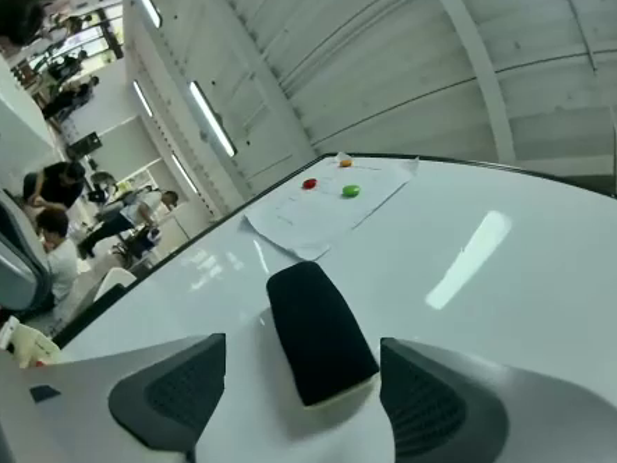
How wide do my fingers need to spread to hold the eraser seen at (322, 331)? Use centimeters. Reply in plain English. I'd put it at 5.3 centimetres.
